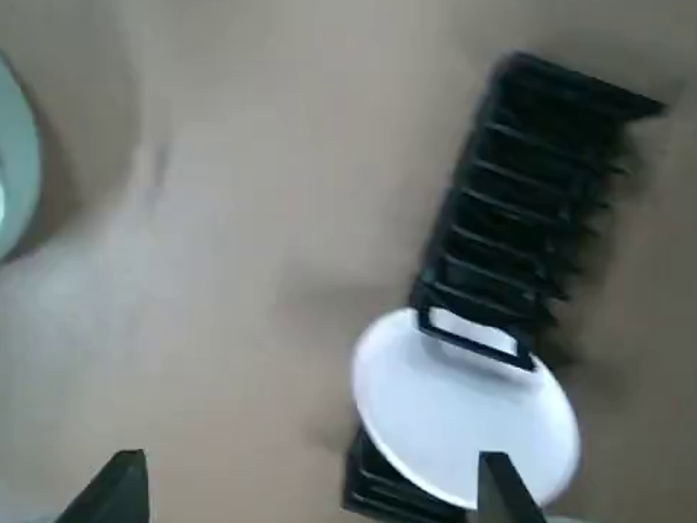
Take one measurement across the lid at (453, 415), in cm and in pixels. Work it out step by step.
Physical size ≈ 17.6 cm
Edges: (354, 376), (577, 464)
Size in the image = √((577 − 354)² + (464 − 376)²) = 240 px
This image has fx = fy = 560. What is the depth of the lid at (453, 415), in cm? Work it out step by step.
Depth = focal length × physical size ÷ size in the image = 560 × 17.6 ÷ 240 = 41.1 cm
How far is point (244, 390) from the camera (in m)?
0.548
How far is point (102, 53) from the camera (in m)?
0.488
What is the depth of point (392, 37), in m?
0.475
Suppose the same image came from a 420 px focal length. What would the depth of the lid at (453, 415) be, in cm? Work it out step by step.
Depth = focal length × physical size ÷ size in the image = 420 × 17.6 ÷ 240 = 30.8 cm
